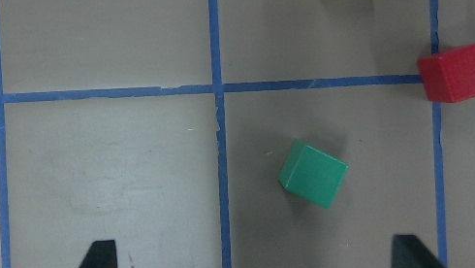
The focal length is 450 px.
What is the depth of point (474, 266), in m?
0.500
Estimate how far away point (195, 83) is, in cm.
49.3
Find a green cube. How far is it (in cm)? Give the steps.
Location: (313, 176)
Endpoints: (302, 196), (323, 153)
Size in pixels = √((323 − 302)² + (196 − 153)²) = 48 px
Real size ≈ 4.8 cm
Depth = focal length × real size / size in pixels = 450 × 4.8 / 48 = 45.0 cm
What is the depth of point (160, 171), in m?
0.492
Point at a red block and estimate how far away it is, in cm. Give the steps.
Location: (458, 75)
Endpoints: (450, 50), (464, 99)
Size in pixels = √((464 − 450)² + (99 − 50)²) = 51 px
Real size ≈ 5.0 cm
Depth = focal length × real size / size in pixels = 450 × 5.0 / 51 = 44.1 cm
